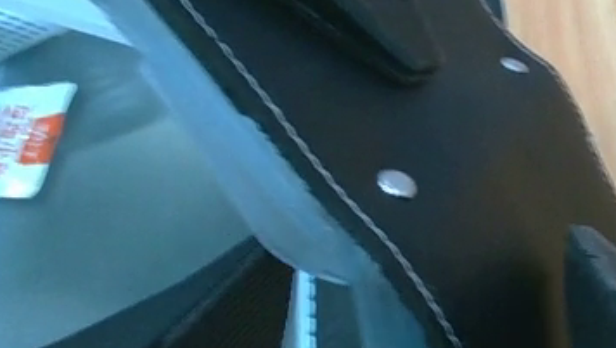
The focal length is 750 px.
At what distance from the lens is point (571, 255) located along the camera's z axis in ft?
0.419

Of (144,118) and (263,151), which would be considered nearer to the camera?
(263,151)

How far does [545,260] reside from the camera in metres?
0.132

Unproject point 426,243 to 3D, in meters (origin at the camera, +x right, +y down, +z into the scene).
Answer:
(0.019, 0.011, 0.116)

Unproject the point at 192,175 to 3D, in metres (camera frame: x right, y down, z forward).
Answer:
(-0.080, 0.001, 0.566)

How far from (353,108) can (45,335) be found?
1.694 feet

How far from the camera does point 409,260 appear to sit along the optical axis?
0.112m

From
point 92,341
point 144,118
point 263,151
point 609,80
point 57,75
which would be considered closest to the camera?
point 92,341

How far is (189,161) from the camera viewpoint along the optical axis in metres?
0.574

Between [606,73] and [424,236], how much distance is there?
0.332 metres

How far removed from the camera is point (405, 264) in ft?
0.366

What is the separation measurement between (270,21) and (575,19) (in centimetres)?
35.6

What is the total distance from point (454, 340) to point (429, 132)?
1.48 inches

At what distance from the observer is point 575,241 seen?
0.128m

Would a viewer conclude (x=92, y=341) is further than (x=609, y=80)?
No

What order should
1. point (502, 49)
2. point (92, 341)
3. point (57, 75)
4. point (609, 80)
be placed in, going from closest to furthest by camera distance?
point (92, 341)
point (502, 49)
point (609, 80)
point (57, 75)

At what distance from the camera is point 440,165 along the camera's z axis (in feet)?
0.418

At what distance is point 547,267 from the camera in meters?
0.132

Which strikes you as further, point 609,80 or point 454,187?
point 609,80

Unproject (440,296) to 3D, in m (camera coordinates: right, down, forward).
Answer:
(0.020, 0.019, 0.112)

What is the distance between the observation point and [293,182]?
114 mm

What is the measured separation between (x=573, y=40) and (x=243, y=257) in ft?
1.162

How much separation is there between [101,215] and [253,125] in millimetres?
513
